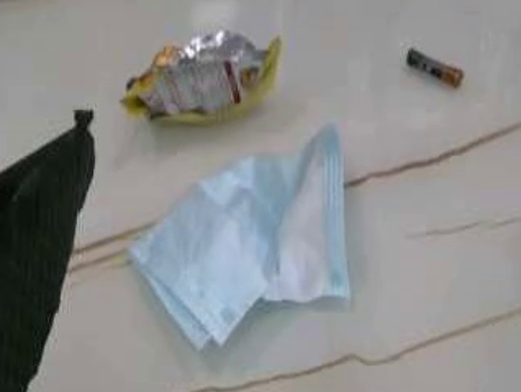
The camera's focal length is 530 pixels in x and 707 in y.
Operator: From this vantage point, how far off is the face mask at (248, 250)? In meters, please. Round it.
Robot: Maybe 0.29 meters.
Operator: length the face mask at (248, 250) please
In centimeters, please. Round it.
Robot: 12 centimeters or so.
